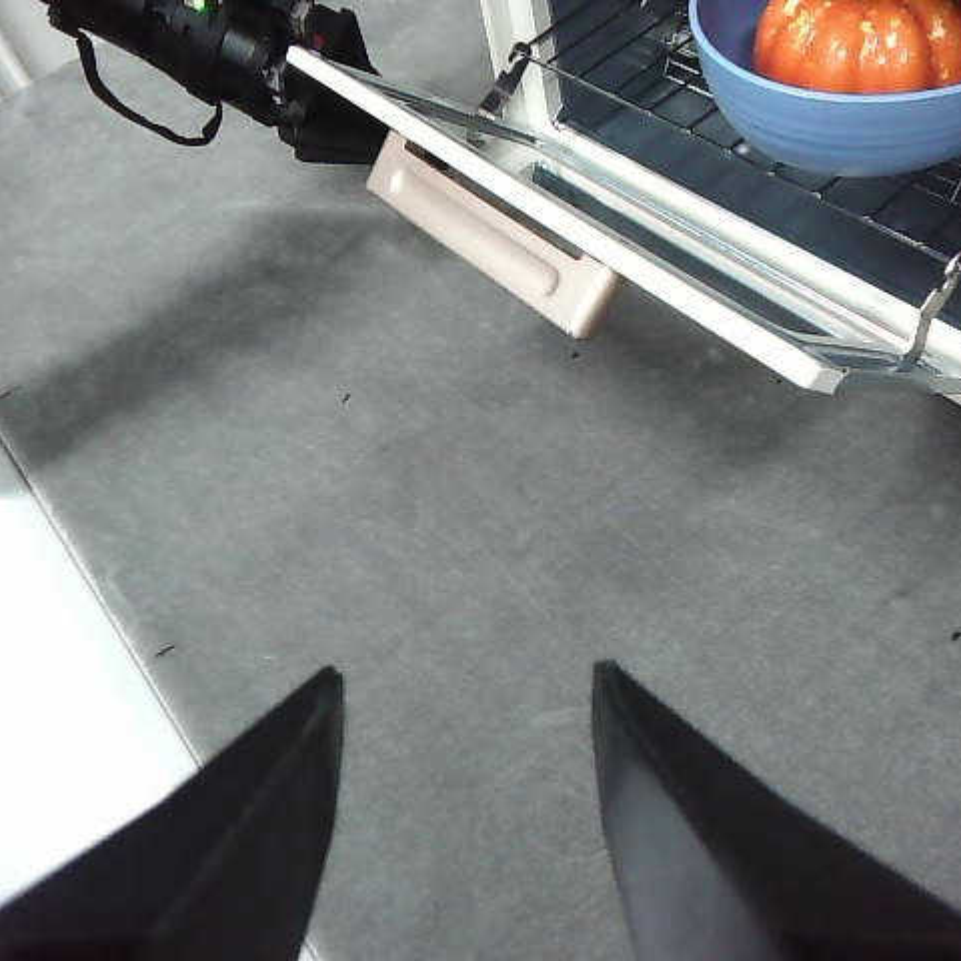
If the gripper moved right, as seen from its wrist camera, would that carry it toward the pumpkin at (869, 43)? Yes
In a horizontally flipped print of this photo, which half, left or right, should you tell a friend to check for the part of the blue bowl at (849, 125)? Left
